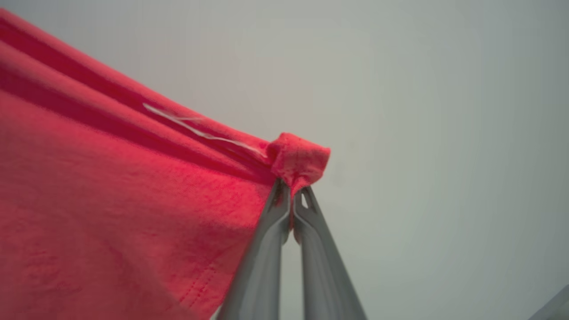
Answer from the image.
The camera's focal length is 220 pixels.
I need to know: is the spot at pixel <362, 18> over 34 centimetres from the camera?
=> no
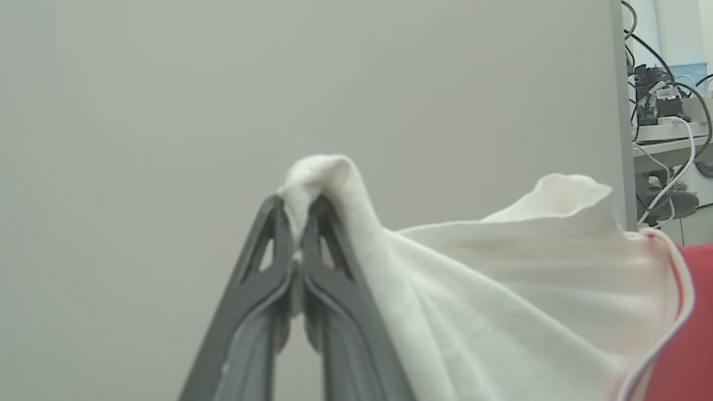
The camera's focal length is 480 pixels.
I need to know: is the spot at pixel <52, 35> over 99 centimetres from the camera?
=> no
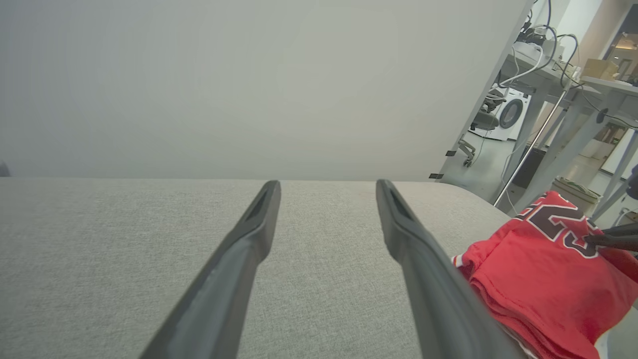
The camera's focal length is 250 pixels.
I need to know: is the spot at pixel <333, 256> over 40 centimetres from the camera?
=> no
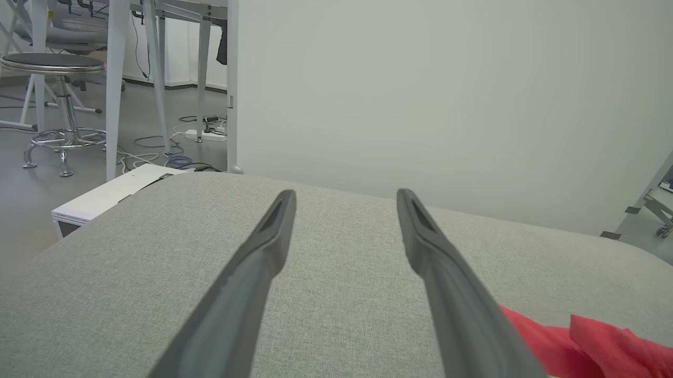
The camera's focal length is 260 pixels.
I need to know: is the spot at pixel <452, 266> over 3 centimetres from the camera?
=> yes
